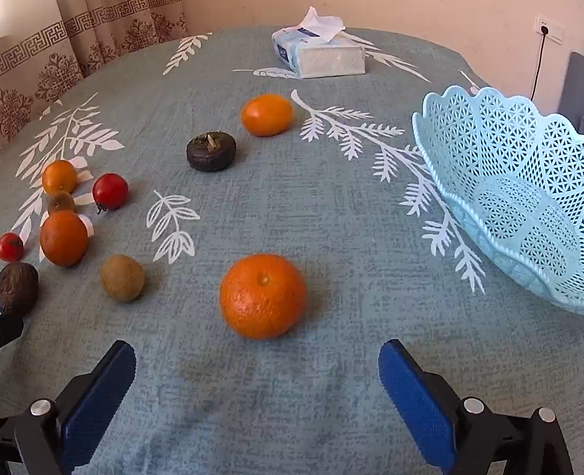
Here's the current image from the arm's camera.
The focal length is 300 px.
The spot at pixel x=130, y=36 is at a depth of 63.9 centimetres.
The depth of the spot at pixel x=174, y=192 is 20.9 centimetres.
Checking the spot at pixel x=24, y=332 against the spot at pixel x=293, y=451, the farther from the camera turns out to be the spot at pixel x=24, y=332.
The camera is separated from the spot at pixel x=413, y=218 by 18.3 centimetres.
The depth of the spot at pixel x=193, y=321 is 14.0 centimetres.
